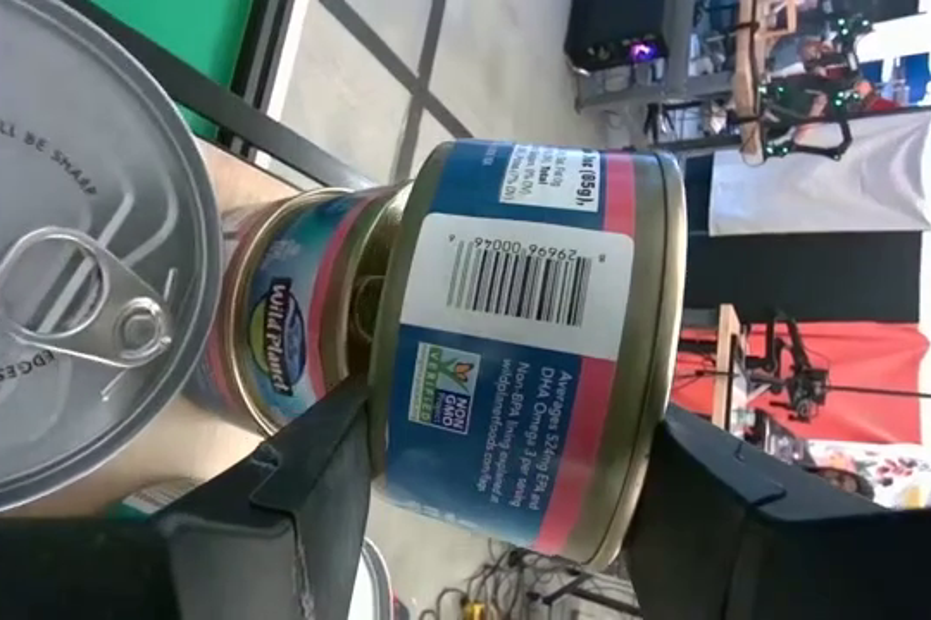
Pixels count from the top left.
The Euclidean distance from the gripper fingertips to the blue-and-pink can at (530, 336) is 27 millimeters.
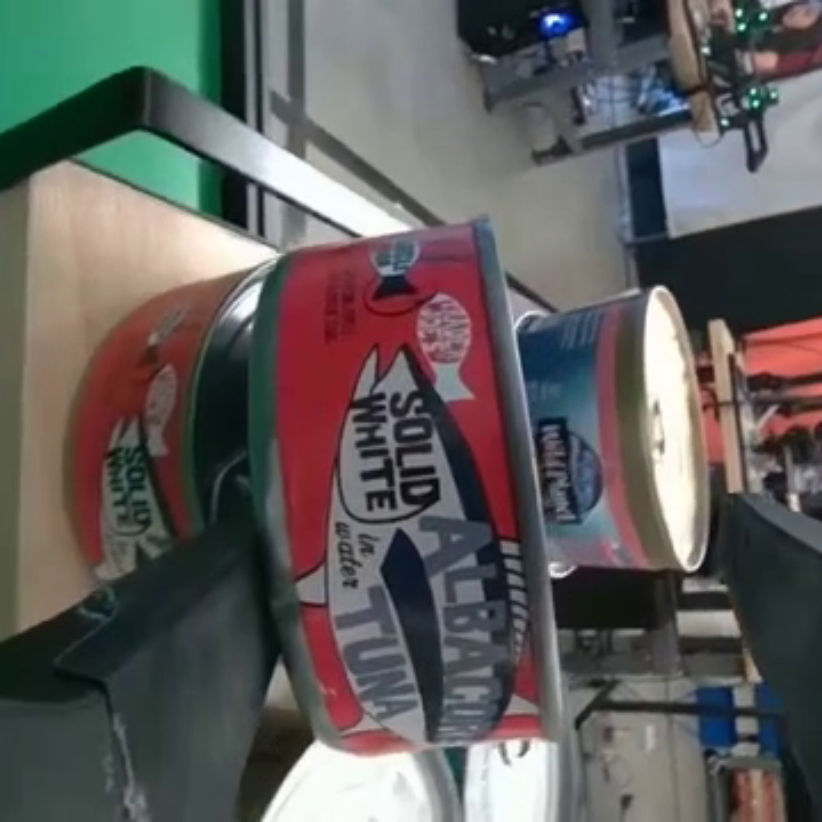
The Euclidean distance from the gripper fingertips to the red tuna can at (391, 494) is 27 millimeters.
